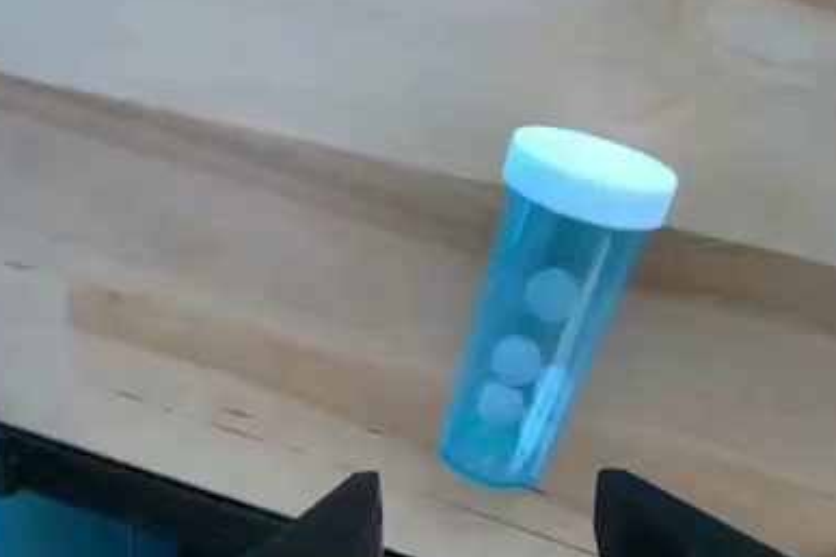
[request] How far must the jaws travel forward to reach the level of the teal-blue medicine bottle, in cm?
[reply] 1.7
[request] Vertical offset of the teal-blue medicine bottle w.r.t. gripper axis, end-effector frame. Report lengths in cm.
[reply] up 4.5
[request] How far to the side of the end effector does the teal-blue medicine bottle lie, in cm?
[reply] right 1.4
